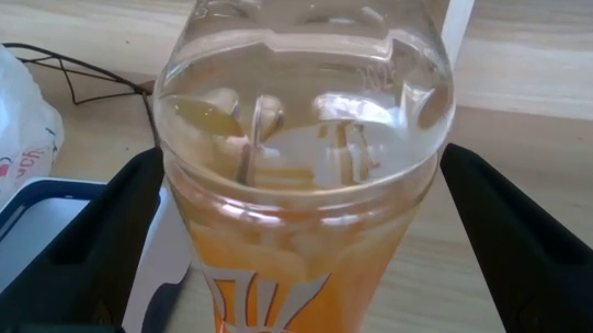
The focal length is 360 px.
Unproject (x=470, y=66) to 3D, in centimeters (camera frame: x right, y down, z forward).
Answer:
(19.4, -11.2, 41.3)

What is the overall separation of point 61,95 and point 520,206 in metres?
0.52

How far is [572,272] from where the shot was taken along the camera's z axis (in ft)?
0.25

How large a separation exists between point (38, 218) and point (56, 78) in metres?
0.39

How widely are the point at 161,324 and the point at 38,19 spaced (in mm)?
520

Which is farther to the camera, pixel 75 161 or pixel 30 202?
pixel 75 161

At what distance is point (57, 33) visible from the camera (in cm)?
51.1

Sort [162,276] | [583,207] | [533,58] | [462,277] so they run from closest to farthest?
[162,276] → [462,277] → [583,207] → [533,58]

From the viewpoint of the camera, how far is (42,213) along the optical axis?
0.19 meters

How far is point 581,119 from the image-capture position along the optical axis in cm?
40.7

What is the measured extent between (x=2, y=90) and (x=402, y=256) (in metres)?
0.34

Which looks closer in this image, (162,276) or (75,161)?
(162,276)

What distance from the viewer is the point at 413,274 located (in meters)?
0.24

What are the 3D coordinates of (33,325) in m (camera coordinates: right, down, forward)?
(-0.045, 0.027, 0.058)

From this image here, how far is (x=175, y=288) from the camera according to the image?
218 mm

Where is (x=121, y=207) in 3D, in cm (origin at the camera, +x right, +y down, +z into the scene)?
(-4.4, 1.0, 8.8)

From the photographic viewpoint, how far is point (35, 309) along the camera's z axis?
0.06m

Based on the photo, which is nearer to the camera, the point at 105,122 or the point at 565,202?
the point at 565,202

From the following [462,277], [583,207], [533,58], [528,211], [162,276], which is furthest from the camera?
[533,58]

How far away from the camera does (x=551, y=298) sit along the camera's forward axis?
76 mm

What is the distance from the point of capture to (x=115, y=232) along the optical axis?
8.1cm
